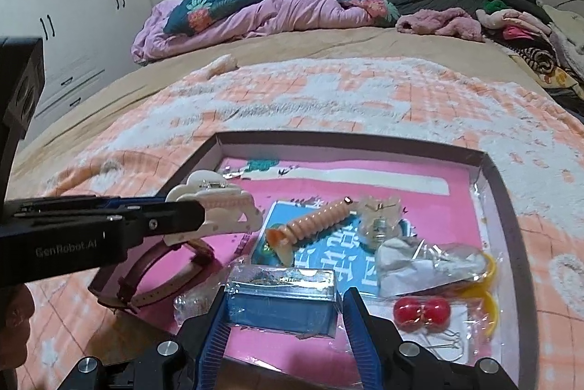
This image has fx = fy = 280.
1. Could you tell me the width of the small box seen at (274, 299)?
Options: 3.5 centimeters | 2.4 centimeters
2.4 centimeters
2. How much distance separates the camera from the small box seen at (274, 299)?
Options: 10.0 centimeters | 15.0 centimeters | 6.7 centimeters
10.0 centimeters
